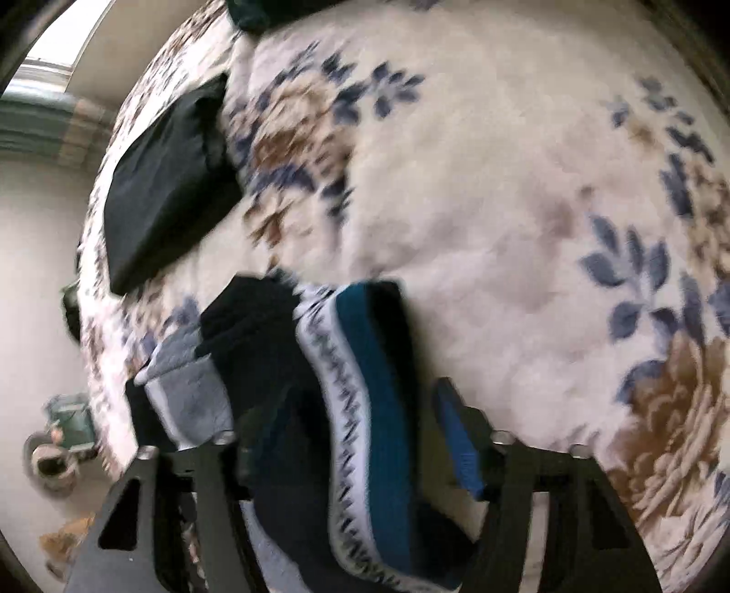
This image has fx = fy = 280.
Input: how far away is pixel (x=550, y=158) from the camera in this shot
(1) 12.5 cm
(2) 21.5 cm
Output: 1
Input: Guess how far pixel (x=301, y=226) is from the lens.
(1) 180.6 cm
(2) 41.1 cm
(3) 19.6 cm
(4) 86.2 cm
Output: 3
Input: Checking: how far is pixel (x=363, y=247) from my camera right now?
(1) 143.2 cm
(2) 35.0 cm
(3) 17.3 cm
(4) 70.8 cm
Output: 3
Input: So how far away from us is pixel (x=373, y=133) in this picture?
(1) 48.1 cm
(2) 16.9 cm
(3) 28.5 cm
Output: 2
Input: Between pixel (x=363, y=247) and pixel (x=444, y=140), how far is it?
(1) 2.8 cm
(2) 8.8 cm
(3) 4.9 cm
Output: 2
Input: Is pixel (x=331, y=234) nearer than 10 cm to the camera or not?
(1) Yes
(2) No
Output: 2
